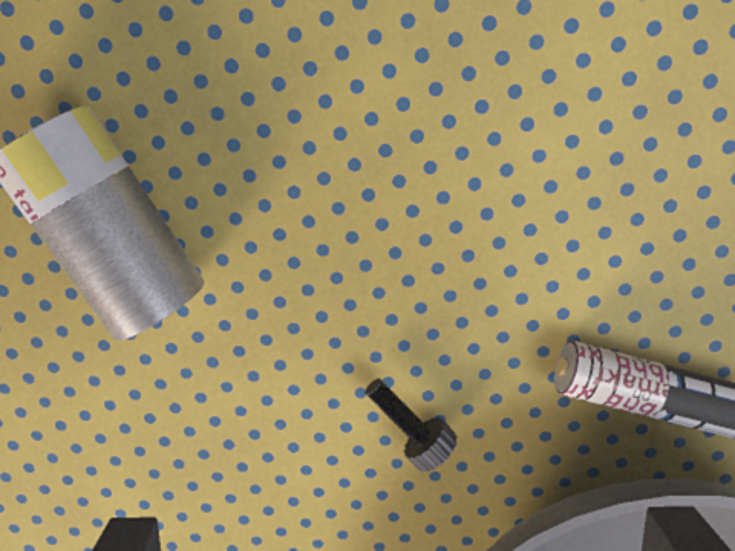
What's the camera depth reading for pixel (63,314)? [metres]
0.18m
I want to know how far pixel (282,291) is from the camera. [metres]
0.18m
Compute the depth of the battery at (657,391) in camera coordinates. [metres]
0.17m
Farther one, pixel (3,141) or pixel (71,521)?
pixel (71,521)
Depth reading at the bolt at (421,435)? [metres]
0.19m
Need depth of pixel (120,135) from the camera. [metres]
0.17m
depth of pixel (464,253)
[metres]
0.18m
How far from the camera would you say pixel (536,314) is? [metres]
0.18m
